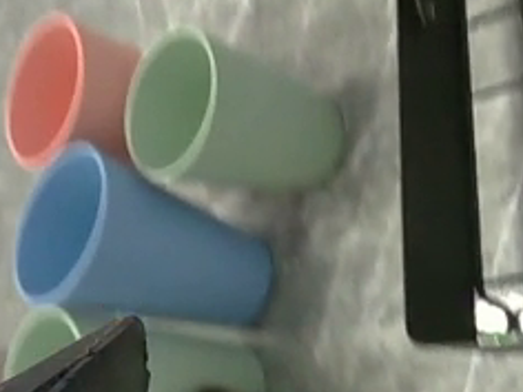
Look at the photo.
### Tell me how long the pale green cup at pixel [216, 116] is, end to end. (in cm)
About 11.8 cm.

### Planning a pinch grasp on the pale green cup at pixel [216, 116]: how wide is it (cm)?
About 6.7 cm.

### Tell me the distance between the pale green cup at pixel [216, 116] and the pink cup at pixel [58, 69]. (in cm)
About 16.0 cm.

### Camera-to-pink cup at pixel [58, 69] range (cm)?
About 52.1 cm.

